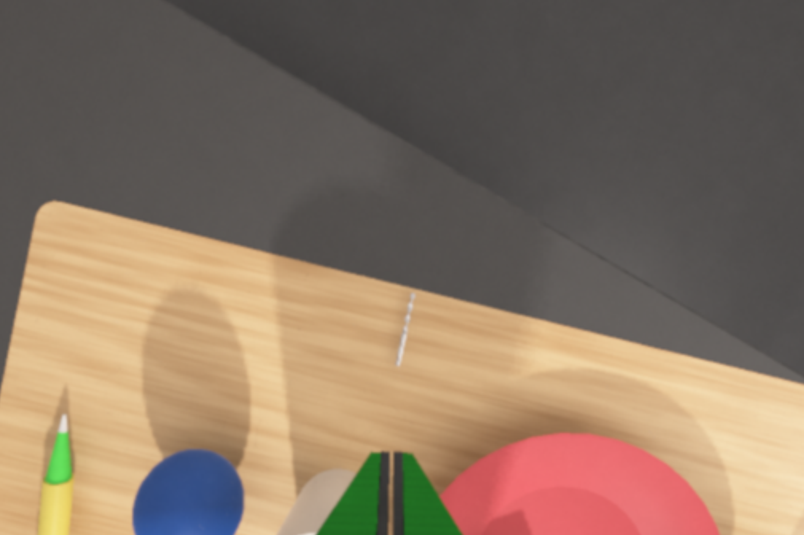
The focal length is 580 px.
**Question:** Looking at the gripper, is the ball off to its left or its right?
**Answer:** left

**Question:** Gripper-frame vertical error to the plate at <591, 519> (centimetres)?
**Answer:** down by 18.0 cm

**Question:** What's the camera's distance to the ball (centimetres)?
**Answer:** 33.5 cm

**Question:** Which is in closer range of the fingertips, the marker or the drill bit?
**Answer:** the drill bit

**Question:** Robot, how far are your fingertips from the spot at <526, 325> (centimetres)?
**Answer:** 27.7 cm

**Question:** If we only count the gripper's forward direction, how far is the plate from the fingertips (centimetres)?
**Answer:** 24.9 cm

